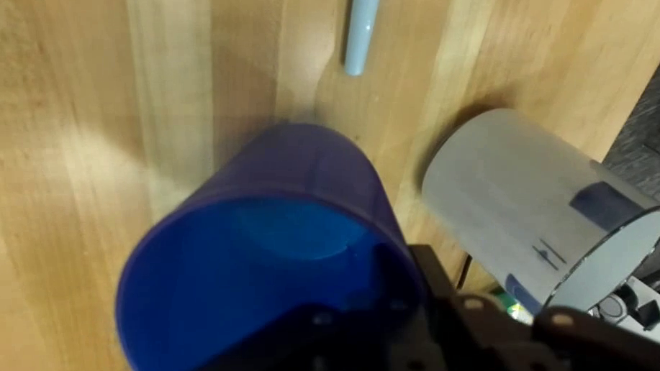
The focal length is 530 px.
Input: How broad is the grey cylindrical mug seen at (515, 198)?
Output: About 6.9 centimetres
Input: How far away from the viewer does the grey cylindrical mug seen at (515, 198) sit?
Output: About 23.4 centimetres
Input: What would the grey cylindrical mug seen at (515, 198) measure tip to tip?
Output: About 11.0 centimetres
